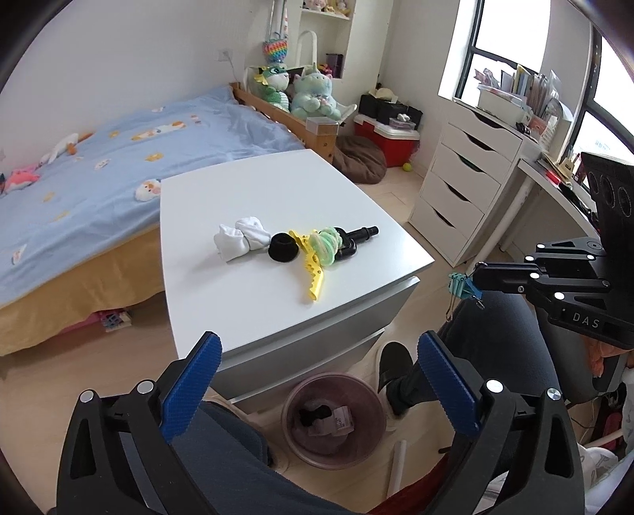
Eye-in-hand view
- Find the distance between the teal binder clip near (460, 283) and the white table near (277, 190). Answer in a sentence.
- I get 33.0 centimetres.
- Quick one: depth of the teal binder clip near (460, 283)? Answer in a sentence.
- I'd say 14.5 centimetres.
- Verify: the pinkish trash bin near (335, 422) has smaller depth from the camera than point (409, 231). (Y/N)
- Y
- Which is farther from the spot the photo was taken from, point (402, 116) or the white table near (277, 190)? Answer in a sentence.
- Point (402, 116) is further.
